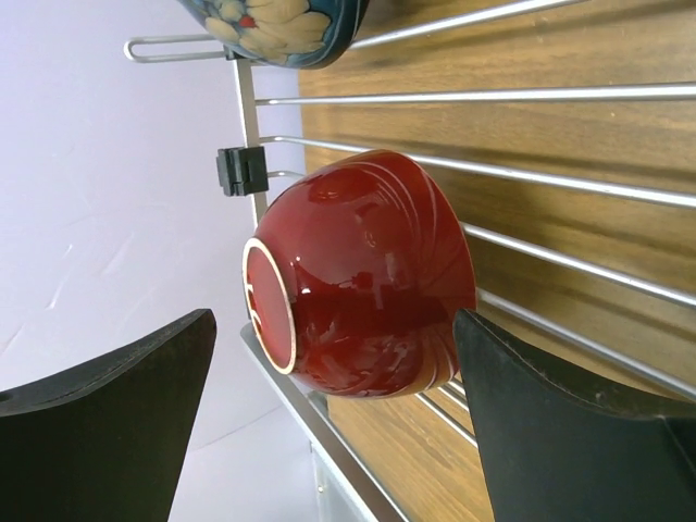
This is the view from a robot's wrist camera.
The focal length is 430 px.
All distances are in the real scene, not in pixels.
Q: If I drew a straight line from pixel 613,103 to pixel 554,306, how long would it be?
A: 8 centimeters
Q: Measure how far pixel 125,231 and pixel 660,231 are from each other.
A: 36 centimeters
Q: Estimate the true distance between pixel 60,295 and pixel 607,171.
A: 38 centimeters
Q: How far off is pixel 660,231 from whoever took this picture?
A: 14 centimeters
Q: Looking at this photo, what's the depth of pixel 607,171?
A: 15 centimeters
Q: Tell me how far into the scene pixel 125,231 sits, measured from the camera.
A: 35 centimeters
